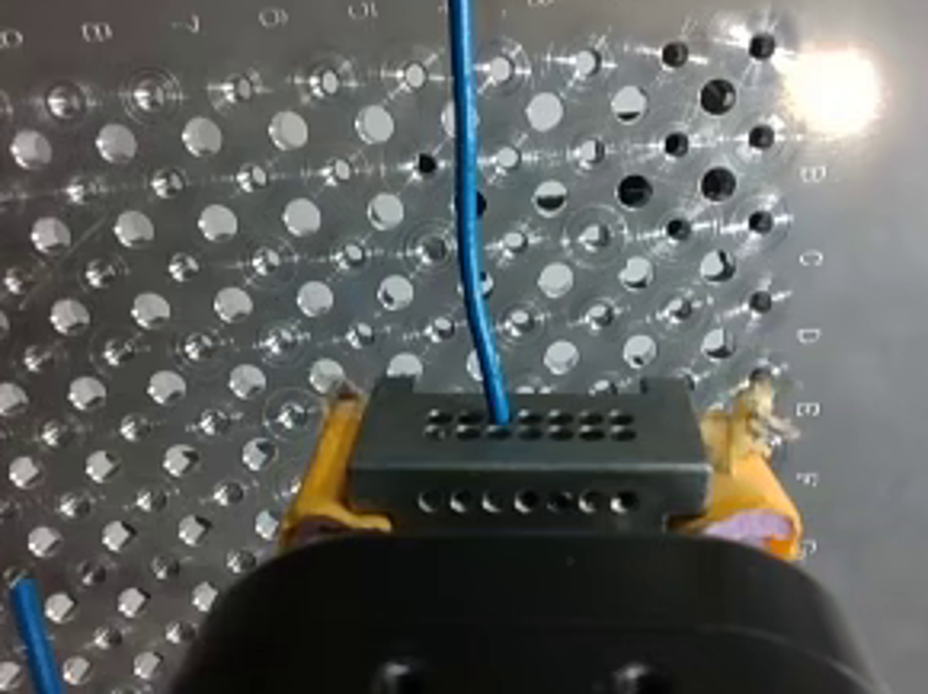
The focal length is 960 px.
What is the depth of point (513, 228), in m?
0.236
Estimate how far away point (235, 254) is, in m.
0.237
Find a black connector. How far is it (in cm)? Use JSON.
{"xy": [523, 442], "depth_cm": 12.4}
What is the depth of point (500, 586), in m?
0.085
